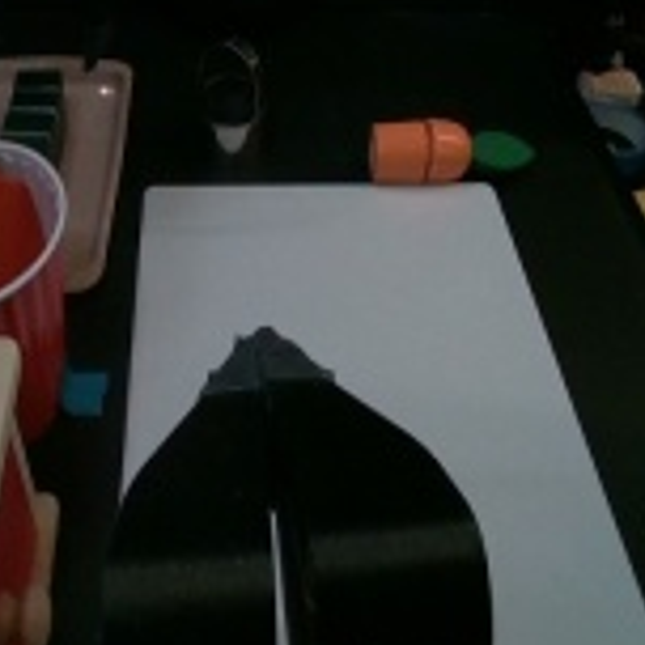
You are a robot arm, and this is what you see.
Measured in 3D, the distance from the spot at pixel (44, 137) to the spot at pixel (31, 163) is 4.6 inches.
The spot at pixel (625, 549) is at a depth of 15.3 inches.
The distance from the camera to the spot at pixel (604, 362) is 18.1 inches.
